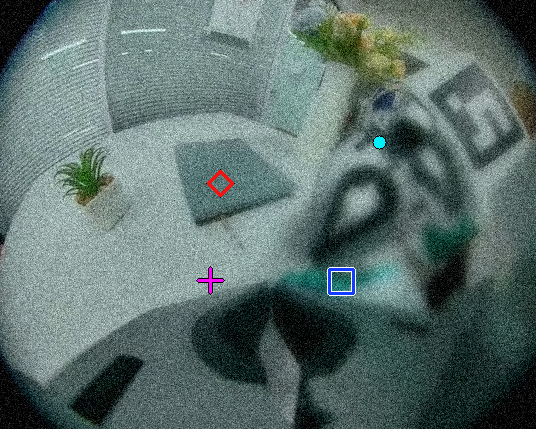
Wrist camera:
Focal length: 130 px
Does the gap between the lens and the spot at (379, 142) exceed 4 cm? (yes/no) Yes
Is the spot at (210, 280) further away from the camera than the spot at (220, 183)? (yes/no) No
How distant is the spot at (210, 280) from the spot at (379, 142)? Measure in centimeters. 16.7 cm
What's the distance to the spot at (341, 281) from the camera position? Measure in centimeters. 9.6 cm
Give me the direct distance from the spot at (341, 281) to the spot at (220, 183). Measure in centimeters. 17.2 cm
